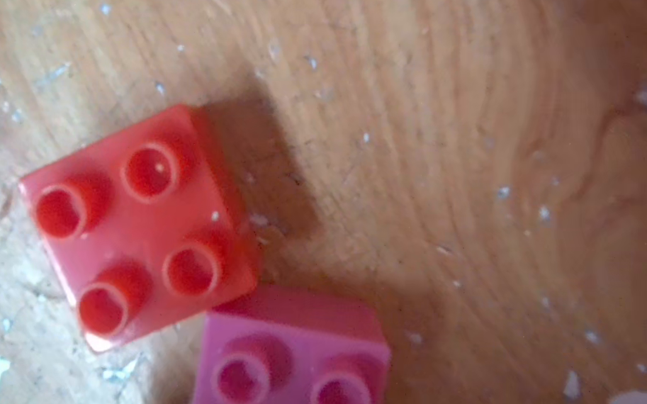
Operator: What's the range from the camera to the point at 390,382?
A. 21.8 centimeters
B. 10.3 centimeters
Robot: B
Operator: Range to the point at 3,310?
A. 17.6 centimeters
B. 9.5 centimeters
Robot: B
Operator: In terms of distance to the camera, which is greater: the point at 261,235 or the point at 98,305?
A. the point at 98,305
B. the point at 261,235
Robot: B
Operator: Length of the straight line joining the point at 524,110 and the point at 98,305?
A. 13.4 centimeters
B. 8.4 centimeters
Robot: B
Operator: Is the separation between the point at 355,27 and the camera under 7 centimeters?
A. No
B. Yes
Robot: A
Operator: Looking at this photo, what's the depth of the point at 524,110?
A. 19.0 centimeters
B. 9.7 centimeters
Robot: B
